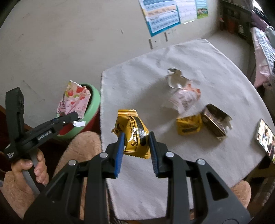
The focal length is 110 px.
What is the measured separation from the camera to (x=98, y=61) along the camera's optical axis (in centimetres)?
51.7

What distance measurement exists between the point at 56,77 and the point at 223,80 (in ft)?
2.333

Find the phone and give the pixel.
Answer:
(266,138)

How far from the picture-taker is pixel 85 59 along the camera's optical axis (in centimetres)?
46.3

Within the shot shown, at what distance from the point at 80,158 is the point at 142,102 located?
22.1cm

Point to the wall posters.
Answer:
[161,15]

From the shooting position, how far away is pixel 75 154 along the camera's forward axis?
0.695 ft

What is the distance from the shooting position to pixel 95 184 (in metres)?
0.049

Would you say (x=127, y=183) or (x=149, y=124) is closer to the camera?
(x=127, y=183)

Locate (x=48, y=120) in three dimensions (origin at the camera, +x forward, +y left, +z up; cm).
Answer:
(49.5, 57.1, -7.2)

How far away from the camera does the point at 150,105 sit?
0.280 metres

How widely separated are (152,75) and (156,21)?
0.546 meters

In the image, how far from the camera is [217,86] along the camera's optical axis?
0.786 ft

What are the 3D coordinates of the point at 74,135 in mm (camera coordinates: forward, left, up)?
(264, 186, -78)

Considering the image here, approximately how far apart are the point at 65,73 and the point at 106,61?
24.4 centimetres

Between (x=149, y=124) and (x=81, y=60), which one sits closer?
(x=149, y=124)

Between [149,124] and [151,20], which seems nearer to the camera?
[149,124]

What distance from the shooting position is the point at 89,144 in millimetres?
241

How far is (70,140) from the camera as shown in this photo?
27.4 cm
